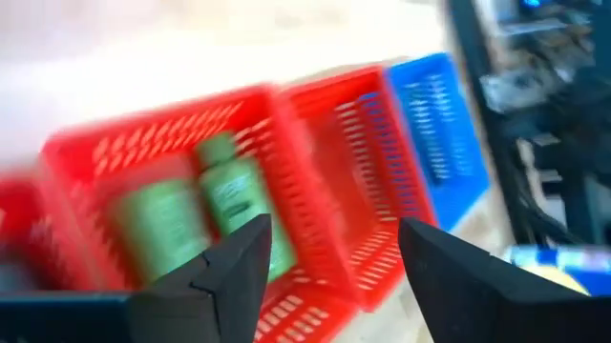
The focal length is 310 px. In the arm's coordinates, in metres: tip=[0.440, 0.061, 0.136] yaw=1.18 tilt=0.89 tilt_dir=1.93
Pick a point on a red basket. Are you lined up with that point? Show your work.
Red basket: at (315, 143)
Where the gripper would land, going straight down: (205, 233)
Offset right in the image ≈ 0.107 m
Offset up in the image ≈ 0.083 m
Image right, in the arm's axes = (cos(yaw), sin(yaw)) = (cos(1.18), sin(1.18)) = (0.381, 0.925)
Image up, in the arm's axes = (-sin(yaw), cos(yaw)) = (-0.925, 0.381)
Move = offset right × image right + offset up × image up = 0.107 × (0.381, 0.925) + 0.083 × (-0.925, 0.381) = (-0.036, 0.131) m
Target = tip + move = (0.440, 0.061) + (-0.036, 0.131) = (0.404, 0.192) m
Length of the move = √((-0.036)² + 0.131²) = 0.136 m
Lined up (within 0.02 m)? 0.136 ≥ 0.02, so no
